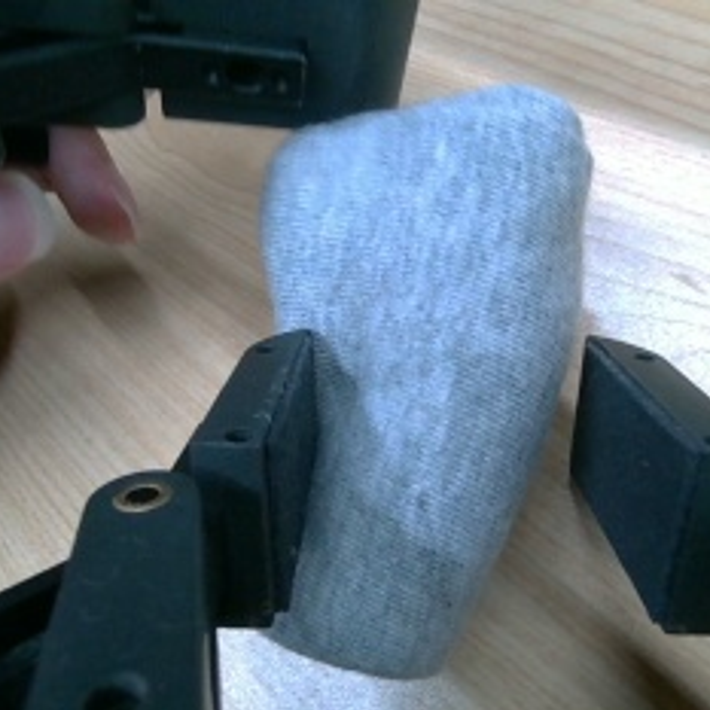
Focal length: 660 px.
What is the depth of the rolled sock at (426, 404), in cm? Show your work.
Physical span: about 7.5 cm
Opposite edges: (426, 105), (426, 674)
Span in pixels = 674 - 105 = 569 px
Distance = focal length * physical span / span in pixels = 660 * 7.5 / 569 = 8.7 cm
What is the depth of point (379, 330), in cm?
8.6
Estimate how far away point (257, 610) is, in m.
0.070
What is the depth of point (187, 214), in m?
0.171
